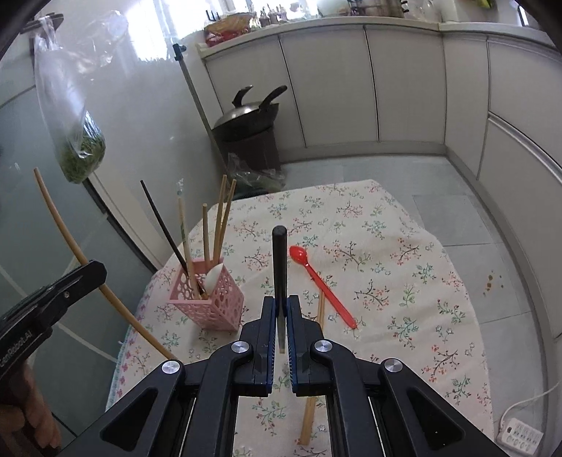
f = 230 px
<question>how far point (x=216, y=88) from the tabletop at (x=409, y=280)
Answer in cm. Use a full sentence.</question>
<answer>The Euclidean distance from point (x=216, y=88) to the tabletop at (x=409, y=280) measures 119.8 centimetres.</answer>
<question>I need to know which of point (x=144, y=260) and the tabletop at (x=409, y=280) is farther from the camera. Use a full sentence.</question>
<answer>Looking at point (x=144, y=260) and the tabletop at (x=409, y=280), the one further back is point (x=144, y=260).</answer>
<question>Seen from the camera, which is farther off, point (x=376, y=158) or point (x=321, y=70)? Use a full sentence.</question>
<answer>When point (x=376, y=158) and point (x=321, y=70) are compared by camera distance, the farther is point (x=376, y=158).</answer>
<question>Find the depth of point (x=256, y=84). Answer in cm. Use a full sentence.</question>
<answer>The distance from the camera to point (x=256, y=84) comes out to 96.1 centimetres.</answer>
<question>camera to point (x=360, y=166) distance pls
Answer in cm. Use a full sentence.</question>
<answer>From where the picture was taken, point (x=360, y=166) is about 108.0 centimetres away.</answer>
